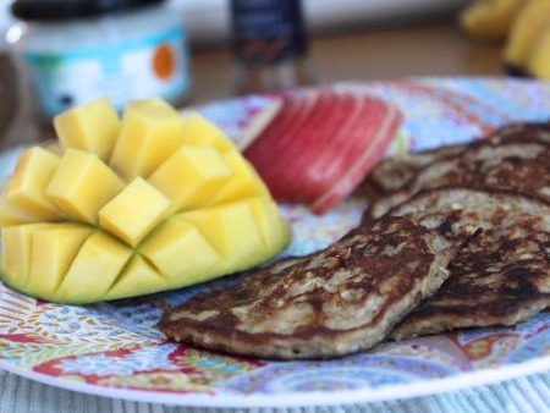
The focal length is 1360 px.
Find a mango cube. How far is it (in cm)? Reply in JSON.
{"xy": [192, 176], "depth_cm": 46.5}
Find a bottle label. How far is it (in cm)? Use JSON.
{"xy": [110, 72], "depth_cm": 62.1}
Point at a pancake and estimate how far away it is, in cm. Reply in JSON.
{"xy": [328, 293], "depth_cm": 41.2}
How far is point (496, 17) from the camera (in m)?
0.732
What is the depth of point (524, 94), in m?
0.577
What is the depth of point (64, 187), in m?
0.455
